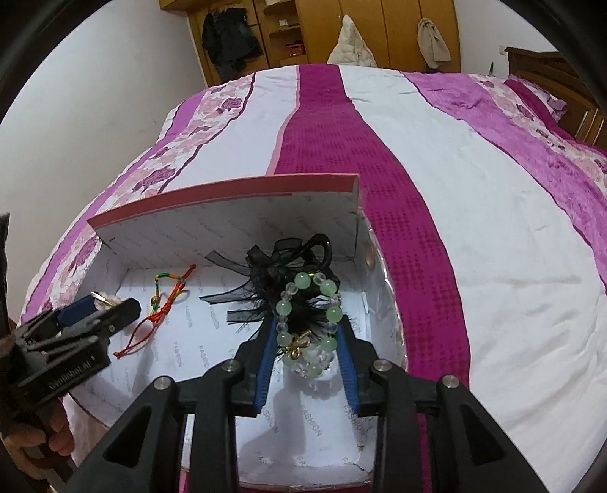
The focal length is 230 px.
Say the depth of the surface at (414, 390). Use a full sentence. The distance from the camera to the surface at (414, 390) is 6.4 cm.
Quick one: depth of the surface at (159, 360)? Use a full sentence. The range from the camera to the surface at (159, 360) is 14.9 cm.
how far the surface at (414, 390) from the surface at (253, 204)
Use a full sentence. The distance from the surface at (414, 390) to the surface at (253, 204) is 13.9 cm.
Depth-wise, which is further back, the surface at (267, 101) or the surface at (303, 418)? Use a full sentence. In this photo, of the surface at (267, 101) and the surface at (303, 418), the more distant one is the surface at (267, 101).
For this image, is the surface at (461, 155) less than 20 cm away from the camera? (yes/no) no
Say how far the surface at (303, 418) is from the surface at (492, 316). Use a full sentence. The distance of the surface at (303, 418) from the surface at (492, 316) is about 15.0 cm.
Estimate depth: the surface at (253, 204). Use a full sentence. The scene depth at the surface at (253, 204) is 15.0 cm.
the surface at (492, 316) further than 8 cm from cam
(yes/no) yes
